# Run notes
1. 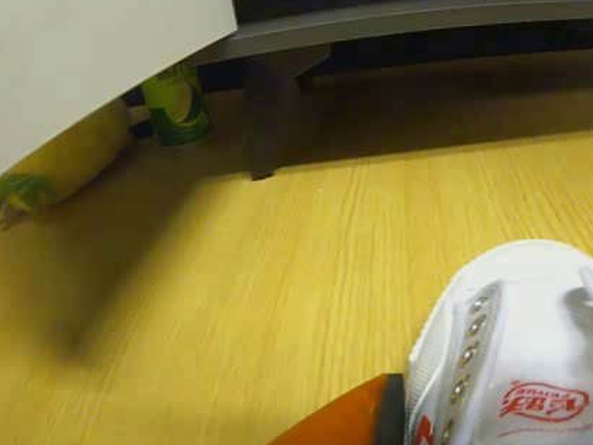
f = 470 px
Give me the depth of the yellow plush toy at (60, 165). I'd estimate 43.0 centimetres.
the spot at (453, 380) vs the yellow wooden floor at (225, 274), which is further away I think the yellow wooden floor at (225, 274).
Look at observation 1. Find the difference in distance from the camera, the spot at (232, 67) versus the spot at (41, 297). Approximately 36.3 centimetres.
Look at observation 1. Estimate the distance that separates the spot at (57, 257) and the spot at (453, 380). The distance is about 34.8 centimetres.
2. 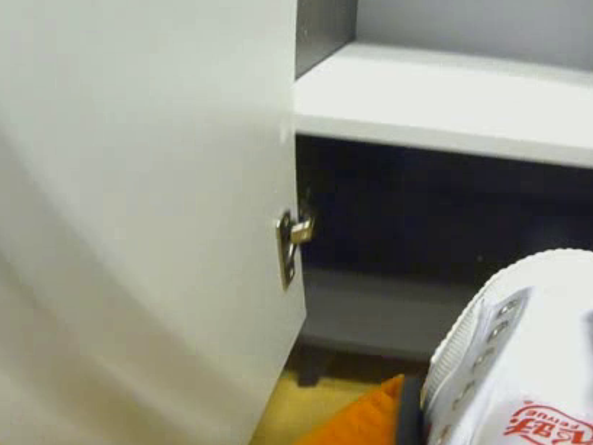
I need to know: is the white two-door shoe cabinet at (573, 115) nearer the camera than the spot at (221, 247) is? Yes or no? no
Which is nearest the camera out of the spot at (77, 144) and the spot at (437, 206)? The spot at (77, 144) is nearer.
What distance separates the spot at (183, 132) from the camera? It's 18.1 centimetres away.
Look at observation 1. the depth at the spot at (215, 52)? That's 30.8 centimetres.
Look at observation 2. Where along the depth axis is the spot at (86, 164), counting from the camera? I'd say 13.5 centimetres.
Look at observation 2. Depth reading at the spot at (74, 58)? About 11.4 centimetres.
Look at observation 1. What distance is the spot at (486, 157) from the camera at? 33.8 centimetres, roughly.
